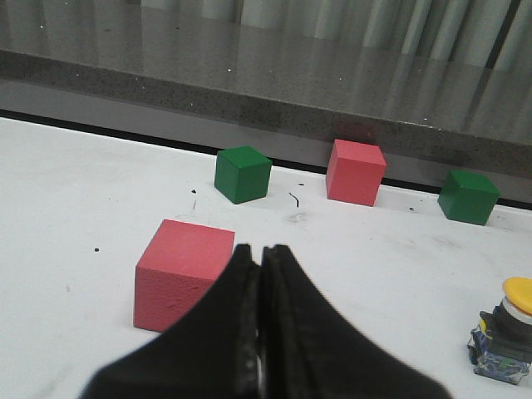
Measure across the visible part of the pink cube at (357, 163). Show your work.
Physical span ≈ 7.9 cm
Endpoints: (350, 202), (361, 143)
Span in the image = sqrt((361 - 350)^2 + (202 - 143)^2) = 60 px
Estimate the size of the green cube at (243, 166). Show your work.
Physical span ≈ 6.9 cm
Endpoints: (240, 202), (245, 146)
Span in the image = sqrt((245 - 240)^2 + (202 - 146)^2) = 56 px
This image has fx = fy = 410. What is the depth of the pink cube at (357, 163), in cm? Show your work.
Distance = focal length * physical span / span in the image = 410 * 7.9 / 60 = 54.0 cm
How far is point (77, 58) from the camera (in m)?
0.565
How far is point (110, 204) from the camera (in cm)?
43.7
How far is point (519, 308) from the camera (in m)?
0.284
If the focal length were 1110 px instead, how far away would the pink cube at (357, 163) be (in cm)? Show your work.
Distance = focal length * physical span / span in the image = 1110 * 7.9 / 60 = 146.2 cm
